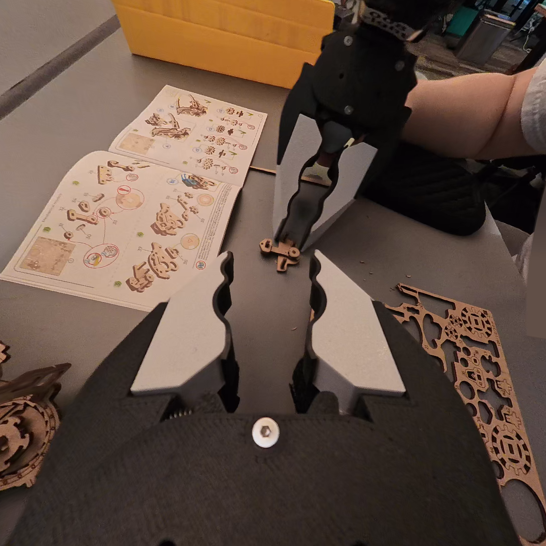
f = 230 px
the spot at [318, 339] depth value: 7.6 cm
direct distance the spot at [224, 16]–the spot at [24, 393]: 42.9 cm
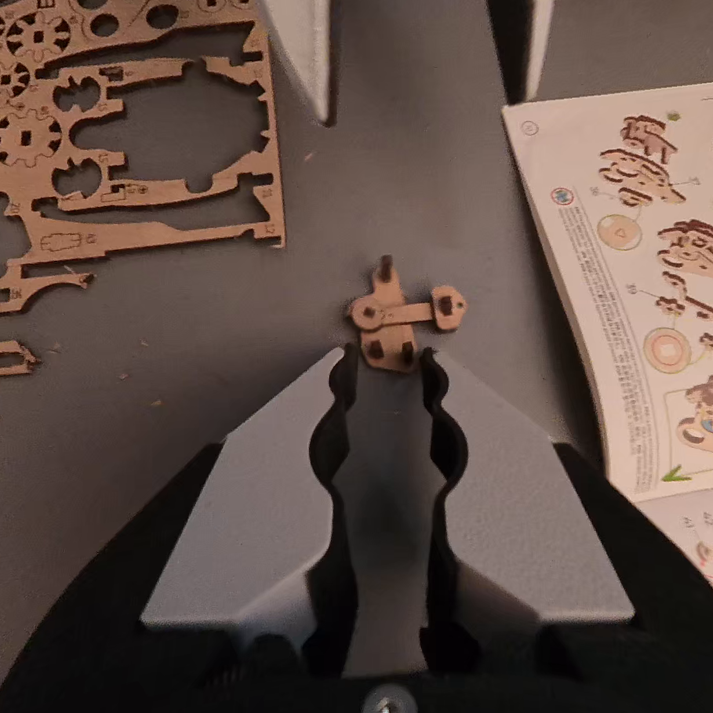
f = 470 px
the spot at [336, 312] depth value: 16.8 cm
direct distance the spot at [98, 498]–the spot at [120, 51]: 16.9 cm
